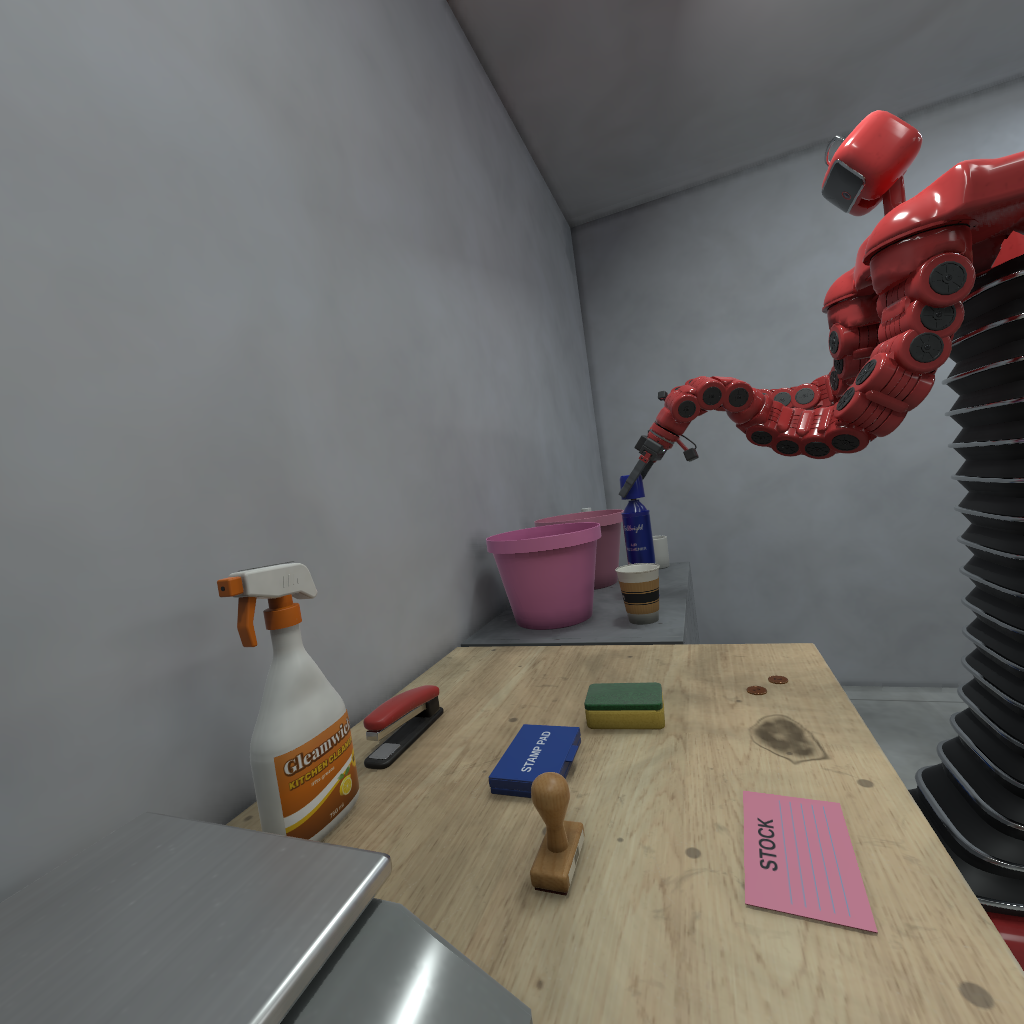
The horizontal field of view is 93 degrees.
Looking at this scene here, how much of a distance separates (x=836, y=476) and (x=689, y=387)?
1.750 metres

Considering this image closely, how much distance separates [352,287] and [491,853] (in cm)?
83.2

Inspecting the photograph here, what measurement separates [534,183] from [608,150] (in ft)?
1.190

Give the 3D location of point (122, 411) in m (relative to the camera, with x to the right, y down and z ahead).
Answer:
(-0.379, -0.098, 0.472)

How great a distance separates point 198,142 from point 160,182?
0.096 meters

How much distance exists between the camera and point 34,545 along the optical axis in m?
0.399

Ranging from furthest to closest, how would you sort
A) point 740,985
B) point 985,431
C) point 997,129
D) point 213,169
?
point 997,129 → point 985,431 → point 213,169 → point 740,985

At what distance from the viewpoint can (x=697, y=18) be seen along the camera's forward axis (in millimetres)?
1535

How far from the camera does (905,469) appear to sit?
7.433 feet

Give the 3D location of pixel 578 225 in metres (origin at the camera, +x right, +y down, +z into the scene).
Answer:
(0.368, -1.584, 2.686)

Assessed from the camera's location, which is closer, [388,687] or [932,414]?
[388,687]

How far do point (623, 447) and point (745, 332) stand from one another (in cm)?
82.0

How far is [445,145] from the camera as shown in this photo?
4.114 ft

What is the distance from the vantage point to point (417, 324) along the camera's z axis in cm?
101.9

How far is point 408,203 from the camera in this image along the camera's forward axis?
1040 mm

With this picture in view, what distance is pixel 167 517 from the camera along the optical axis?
1.642ft

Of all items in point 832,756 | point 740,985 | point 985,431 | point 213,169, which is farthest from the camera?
point 985,431

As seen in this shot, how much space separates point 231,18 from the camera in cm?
65.1

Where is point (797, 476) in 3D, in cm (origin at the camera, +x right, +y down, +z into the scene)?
(142.5, -17.7, 242.5)

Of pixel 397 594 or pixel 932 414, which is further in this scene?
pixel 932 414

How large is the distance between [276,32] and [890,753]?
2702 millimetres

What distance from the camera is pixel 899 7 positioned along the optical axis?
1.597m

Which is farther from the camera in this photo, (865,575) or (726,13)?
(865,575)
